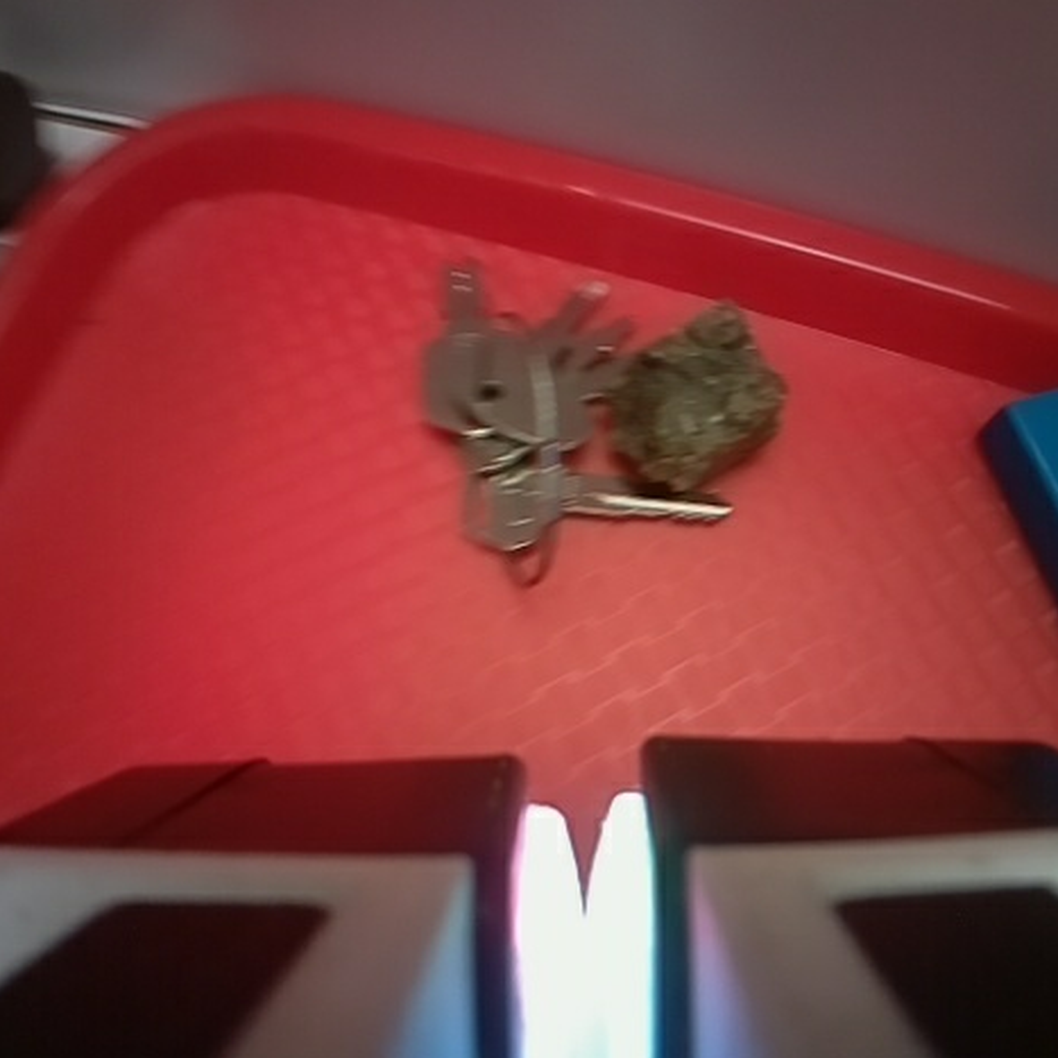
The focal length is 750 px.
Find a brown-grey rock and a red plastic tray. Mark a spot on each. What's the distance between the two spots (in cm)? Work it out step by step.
Brown-grey rock: at (696, 402), depth ≈ 14.3 cm
Red plastic tray: at (164, 522), depth ≈ 16.3 cm
Gap across the image ≈ 11.6 cm
Depth gap = 16.3 - 14.3 = 2.0 cm
Total distance = sqrt(gap across the image^2 + depth gap^2) = sqrt(11.6^2 + 2.0^2) = 11.8 cm
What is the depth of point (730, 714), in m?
0.150
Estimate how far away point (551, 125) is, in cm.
17.9
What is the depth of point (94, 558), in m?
0.160
